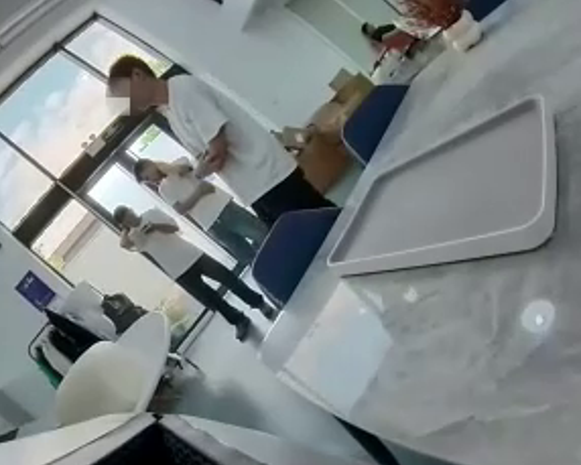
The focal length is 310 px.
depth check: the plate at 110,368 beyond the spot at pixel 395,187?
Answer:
No.
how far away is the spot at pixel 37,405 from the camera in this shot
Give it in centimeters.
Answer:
225.4 cm.
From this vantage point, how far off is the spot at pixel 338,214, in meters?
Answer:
0.923 m.
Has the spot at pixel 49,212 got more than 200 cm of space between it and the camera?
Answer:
Yes.
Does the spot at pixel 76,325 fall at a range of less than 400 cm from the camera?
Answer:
Yes.
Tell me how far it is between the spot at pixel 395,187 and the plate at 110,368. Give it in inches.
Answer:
24.6 in.
